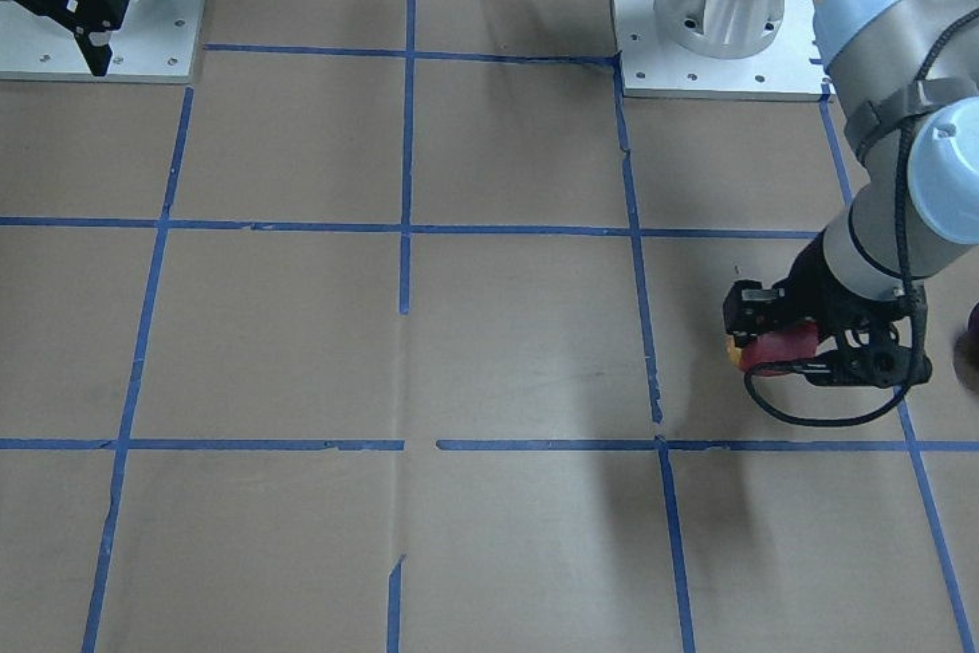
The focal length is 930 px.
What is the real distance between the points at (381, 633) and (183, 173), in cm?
52.3
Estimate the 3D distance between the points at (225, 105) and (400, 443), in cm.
44.8
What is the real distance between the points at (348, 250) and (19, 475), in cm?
36.6
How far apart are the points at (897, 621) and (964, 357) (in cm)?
27.6
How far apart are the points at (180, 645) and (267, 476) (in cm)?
15.3
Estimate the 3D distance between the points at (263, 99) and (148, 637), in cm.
57.5
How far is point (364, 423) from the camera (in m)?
0.862
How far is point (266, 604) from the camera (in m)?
0.777
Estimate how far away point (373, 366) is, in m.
0.891
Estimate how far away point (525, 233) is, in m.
0.978
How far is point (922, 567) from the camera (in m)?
0.817
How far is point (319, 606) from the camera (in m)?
0.778
